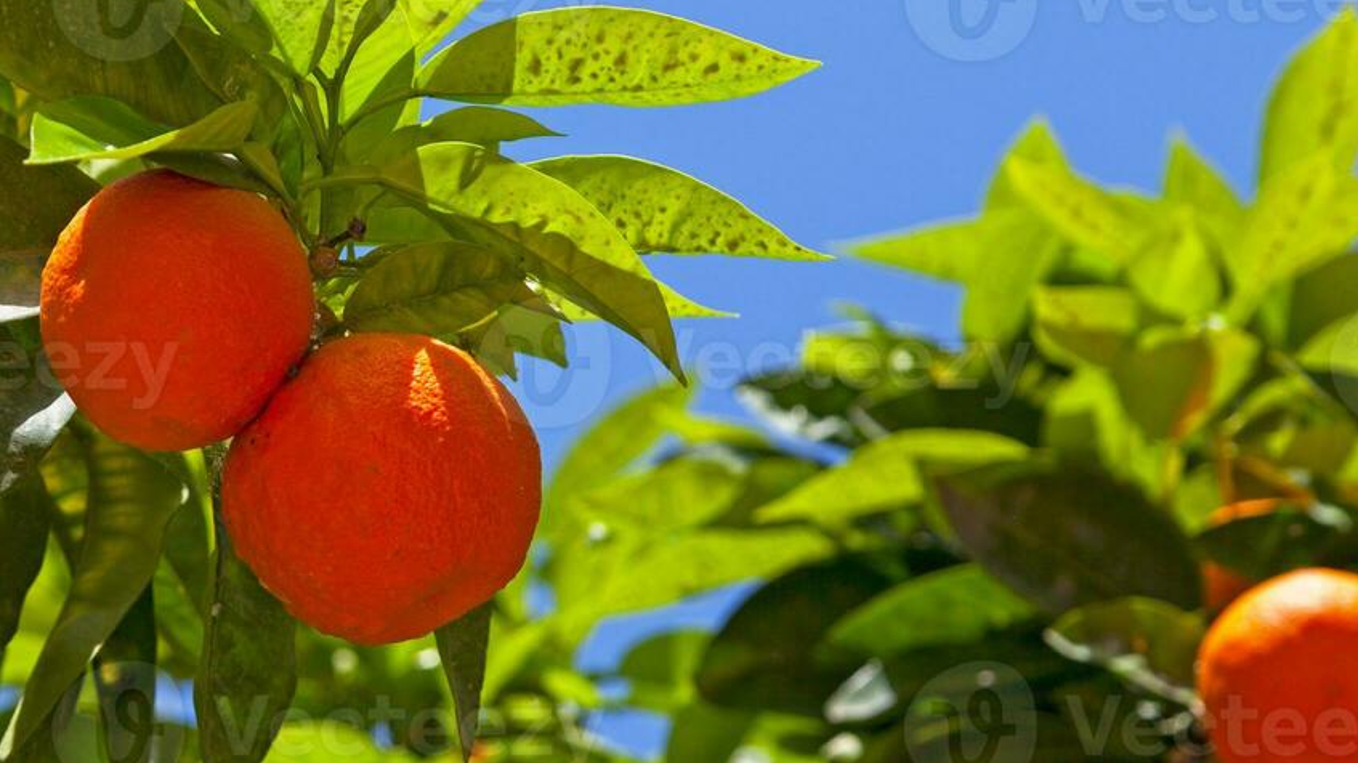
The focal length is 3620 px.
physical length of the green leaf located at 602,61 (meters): 0.090
